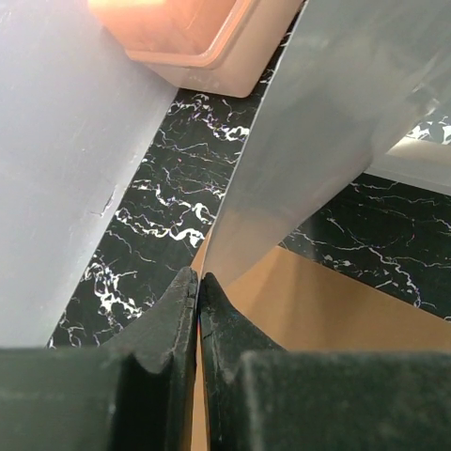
Along the gripper's pointing direction, how far is the fingertip plane from the brown backing board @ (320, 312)? Answer in a sentence. Measured along the approach axis, the fingertips are short of the brown backing board by 5.1 inches.
How far do I need to slide sideways to line up with the brown backing board? Answer in a sentence. The side offset from the fingertips to the brown backing board works out to 5.1 inches right.
